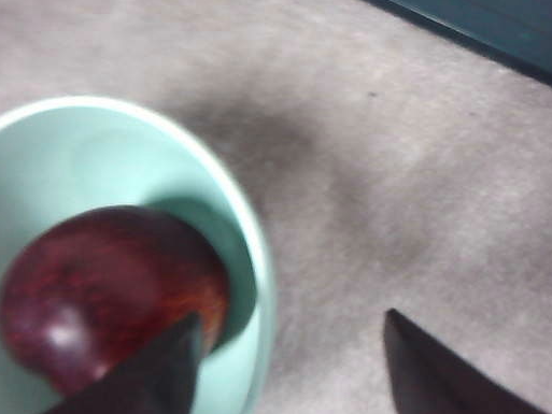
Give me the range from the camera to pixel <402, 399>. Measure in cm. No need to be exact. Roughly 10 centimeters.
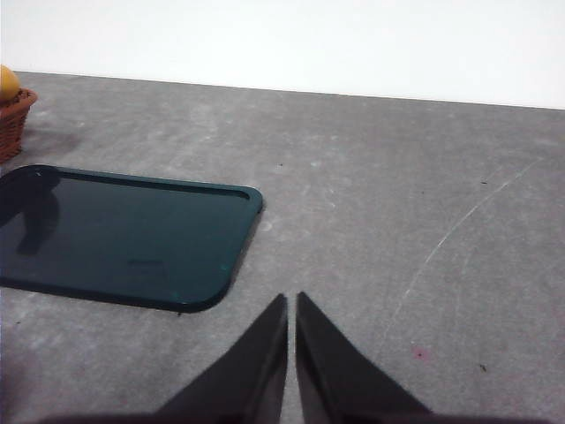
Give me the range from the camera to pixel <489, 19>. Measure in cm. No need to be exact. Roughly 59 centimeters.
